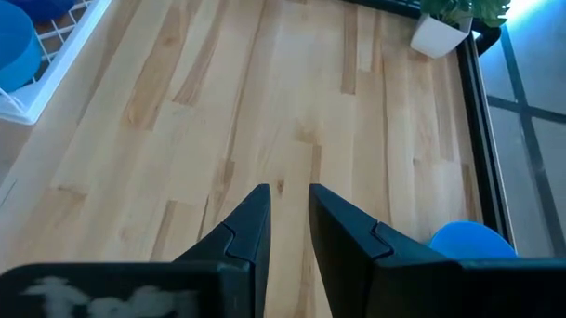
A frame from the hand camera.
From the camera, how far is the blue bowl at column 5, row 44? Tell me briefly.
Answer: Maybe 13.8 in.
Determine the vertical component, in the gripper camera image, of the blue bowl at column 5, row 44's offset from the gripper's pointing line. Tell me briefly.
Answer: 1.9 in up relative to the gripper axis.
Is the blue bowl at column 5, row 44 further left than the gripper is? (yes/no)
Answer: yes
